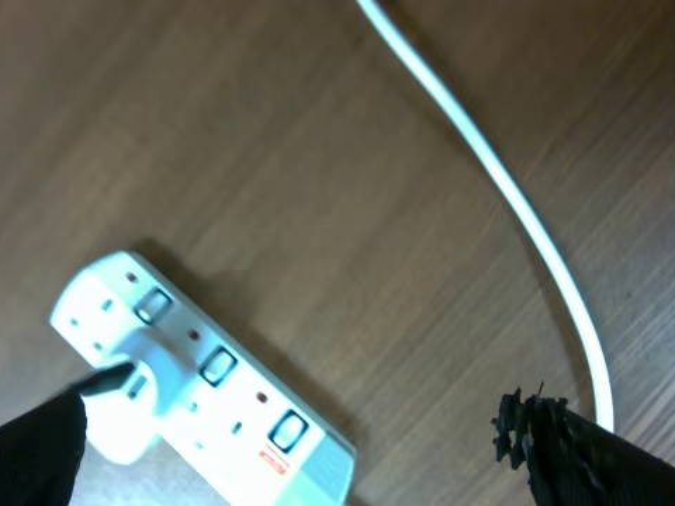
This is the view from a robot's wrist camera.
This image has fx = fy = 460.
For this image, is the camera closer to the surface at (629, 370) or not, when compared with the surface at (553, 436)? -> No
Work out how far the surface at (629, 370) is from the surface at (86, 125). -> 0.369 m
Depth to the surface at (177, 177), please. -> 0.295 m
depth from camera for the surface at (166, 470) -> 0.281 m
